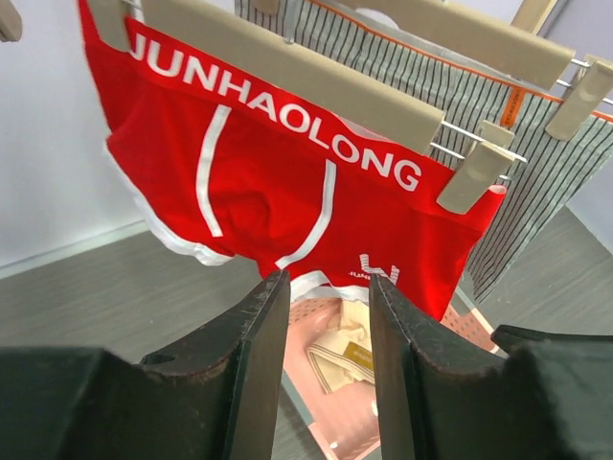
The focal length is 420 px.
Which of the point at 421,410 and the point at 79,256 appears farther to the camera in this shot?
the point at 79,256

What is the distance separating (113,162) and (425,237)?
10.24 inches

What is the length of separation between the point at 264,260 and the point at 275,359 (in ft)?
0.969

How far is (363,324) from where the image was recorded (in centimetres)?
59.7

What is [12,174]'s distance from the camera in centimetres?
55.5

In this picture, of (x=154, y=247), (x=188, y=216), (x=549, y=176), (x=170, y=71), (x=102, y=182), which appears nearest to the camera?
(x=170, y=71)

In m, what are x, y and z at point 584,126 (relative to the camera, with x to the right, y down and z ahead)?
(0.189, -0.070, 0.268)

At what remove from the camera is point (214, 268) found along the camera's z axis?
27.02 inches

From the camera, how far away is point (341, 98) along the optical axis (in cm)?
23.7

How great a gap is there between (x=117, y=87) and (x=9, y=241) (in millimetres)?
468

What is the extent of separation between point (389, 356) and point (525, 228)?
0.994ft

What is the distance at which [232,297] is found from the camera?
0.663m

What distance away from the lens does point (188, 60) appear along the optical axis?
10.50 inches

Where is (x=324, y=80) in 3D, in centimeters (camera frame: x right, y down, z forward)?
(1.0, -8.4, 23.4)

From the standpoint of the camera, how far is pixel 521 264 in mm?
756

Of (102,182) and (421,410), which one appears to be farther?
(102,182)

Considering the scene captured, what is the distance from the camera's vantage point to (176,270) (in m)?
0.678
